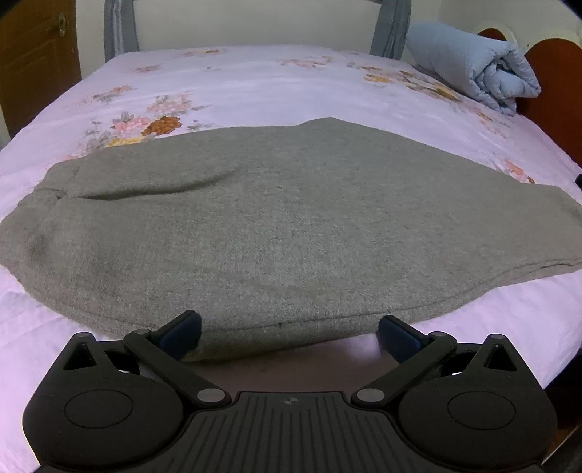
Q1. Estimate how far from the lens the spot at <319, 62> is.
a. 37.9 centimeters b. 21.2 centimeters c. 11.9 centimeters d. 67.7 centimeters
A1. d

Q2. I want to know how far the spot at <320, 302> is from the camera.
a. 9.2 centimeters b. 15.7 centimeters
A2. b

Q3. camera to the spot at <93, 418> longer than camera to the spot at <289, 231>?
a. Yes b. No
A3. b

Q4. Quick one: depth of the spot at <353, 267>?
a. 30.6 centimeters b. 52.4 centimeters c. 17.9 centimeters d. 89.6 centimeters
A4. c

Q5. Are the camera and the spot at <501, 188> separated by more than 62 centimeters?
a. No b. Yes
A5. a

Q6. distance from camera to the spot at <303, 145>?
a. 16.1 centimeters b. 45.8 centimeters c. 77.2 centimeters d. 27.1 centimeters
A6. d

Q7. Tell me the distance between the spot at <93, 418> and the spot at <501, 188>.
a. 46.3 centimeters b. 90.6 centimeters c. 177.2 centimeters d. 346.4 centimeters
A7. a

